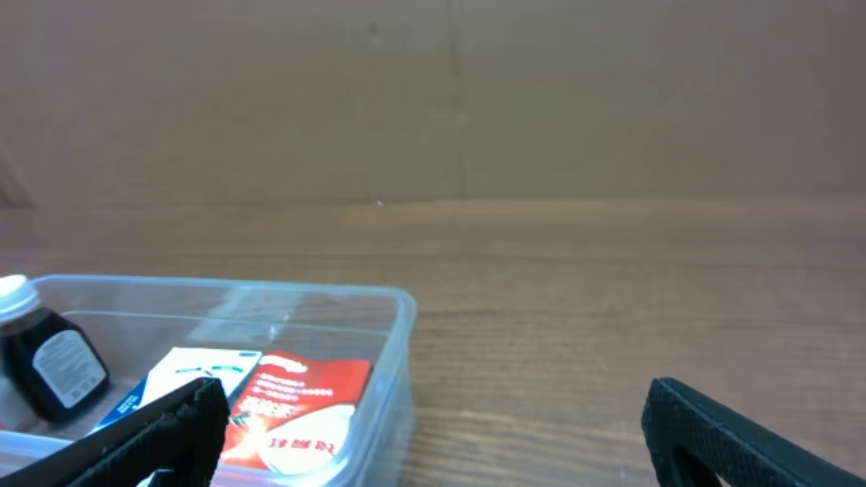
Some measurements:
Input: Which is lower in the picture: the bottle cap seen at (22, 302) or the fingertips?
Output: the fingertips
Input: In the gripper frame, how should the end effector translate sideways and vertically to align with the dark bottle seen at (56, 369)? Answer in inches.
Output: left: 11.0 in, then down: 5.9 in
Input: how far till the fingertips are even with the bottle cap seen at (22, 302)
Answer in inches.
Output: roughly 7.3 in
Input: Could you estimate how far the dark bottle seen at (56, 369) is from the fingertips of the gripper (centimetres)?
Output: roughly 36.4 cm
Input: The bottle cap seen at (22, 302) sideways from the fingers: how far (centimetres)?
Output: left: 28.6 cm
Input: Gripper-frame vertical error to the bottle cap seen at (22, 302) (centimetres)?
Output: down: 9.4 cm
